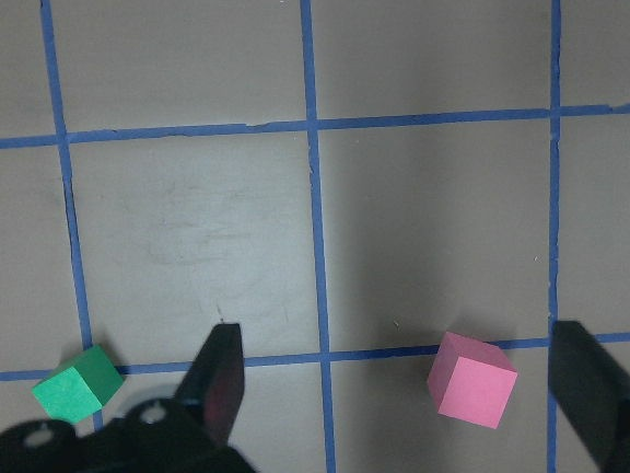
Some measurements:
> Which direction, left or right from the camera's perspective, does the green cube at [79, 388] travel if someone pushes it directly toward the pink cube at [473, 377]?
right
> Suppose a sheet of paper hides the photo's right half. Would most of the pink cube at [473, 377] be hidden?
yes
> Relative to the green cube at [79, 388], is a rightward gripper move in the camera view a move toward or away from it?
away from
